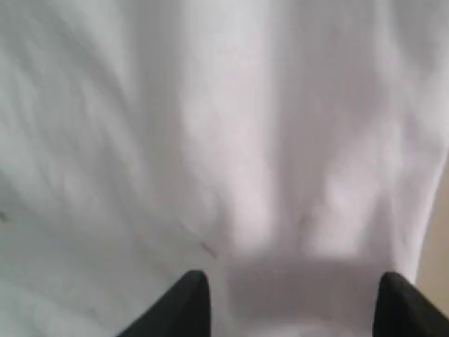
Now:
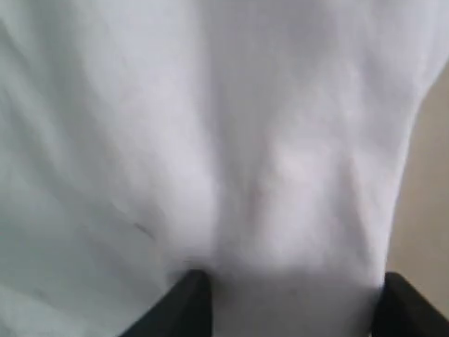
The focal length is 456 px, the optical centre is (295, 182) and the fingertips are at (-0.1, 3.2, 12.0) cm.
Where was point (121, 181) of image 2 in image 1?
[196, 205]
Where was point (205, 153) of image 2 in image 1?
[267, 187]
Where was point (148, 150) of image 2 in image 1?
[221, 183]
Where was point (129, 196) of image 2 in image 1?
[199, 218]
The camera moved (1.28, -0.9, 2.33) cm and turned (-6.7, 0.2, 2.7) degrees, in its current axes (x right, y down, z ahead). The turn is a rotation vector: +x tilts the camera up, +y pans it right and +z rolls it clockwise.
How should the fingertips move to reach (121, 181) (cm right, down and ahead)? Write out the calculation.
In image 1: (196, 205)
Lens distortion: small
With the camera's turn undone = (196, 205) rotated by (6.7, -0.2, -2.7) degrees = (194, 156)
Parallax in x = 194 - 121 = 73 px
Pixels from centre = 194 - 295 = -101 px
Depth = (focal length · move right - pixels from centre · move ahead) / parallax = (456 · 1.28 - (-101) · 2.33) / 73 = (583.68 - (-235.33)) / 73 = 819.01 / 73 = 11.2 cm
Right of the camera = (x - centre x) · depth / focal length = (121 - 295) · 11.2 / 456 = -4.3 cm
Down from the camera = (y - centre y) · depth / focal length = (181 - 182) · 11.2 / 456 = 0.0 cm
From the fingertips = (right, down, depth) - fingertips = (-4.3, 0.0, 11.2) - (-0.1, 3.2, 12.0) = (-4.2, -3.2, -0.8) cm
Is that point where the fingertips would close? no
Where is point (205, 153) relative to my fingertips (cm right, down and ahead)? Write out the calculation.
In image 1: (267, 187)
Lens distortion: small
With the camera's turn undone = (267, 187) rotated by (6.7, -0.2, -2.7) degrees = (264, 135)
Parallax in x = 264 - 205 = 59 px
Pixels from centre = 264 - 295 = -31 px
Depth = (focal length · move right - pixels from centre · move ahead) / parallax = (456 · 1.28 - (-31) · 2.33) / 59 = (583.68 - (-72.23)) / 59 = 655.91 / 59 = 11.1 cm
Right of the camera = (x - centre x) · depth / focal length = (205 - 295) · 11.1 / 456 = -2.2 cm
Down from the camera = (y - centre y) · depth / focal length = (153 - 182) · 11.1 / 456 = -0.7 cm
From the fingertips = (right, down, depth) - fingertips = (-2.2, -0.7, 11.1) - (-0.1, 3.2, 12.0) = (-2.1, -3.9, -0.9) cm
Is that point where the fingertips would close? no
